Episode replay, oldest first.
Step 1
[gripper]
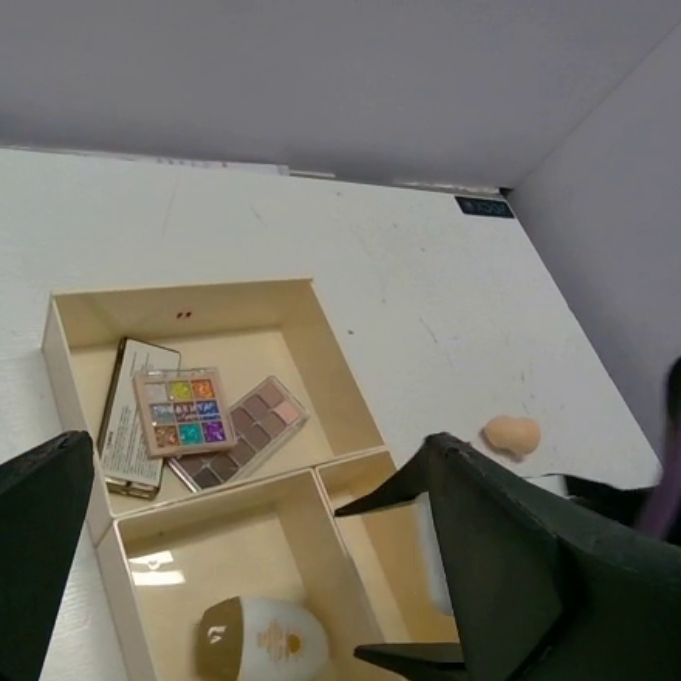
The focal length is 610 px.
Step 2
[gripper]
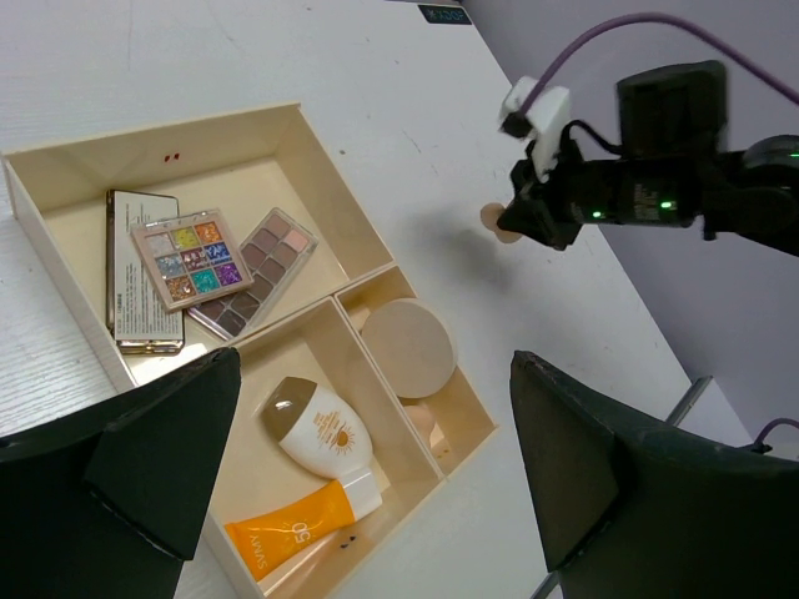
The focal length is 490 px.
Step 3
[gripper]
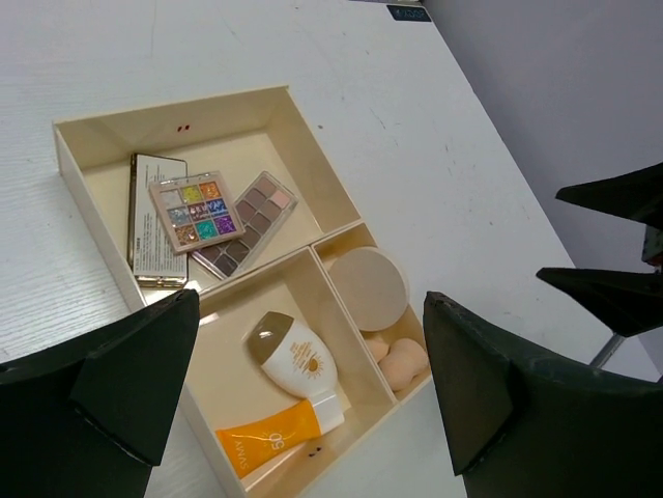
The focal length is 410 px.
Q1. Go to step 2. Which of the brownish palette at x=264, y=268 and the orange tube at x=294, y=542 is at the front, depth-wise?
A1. the orange tube

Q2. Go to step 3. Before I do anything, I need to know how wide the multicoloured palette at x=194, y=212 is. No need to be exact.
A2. approx. 0.07m

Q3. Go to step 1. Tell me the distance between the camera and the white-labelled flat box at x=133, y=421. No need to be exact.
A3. approx. 0.46m

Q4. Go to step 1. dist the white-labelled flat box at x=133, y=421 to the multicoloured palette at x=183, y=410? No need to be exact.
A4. approx. 0.04m

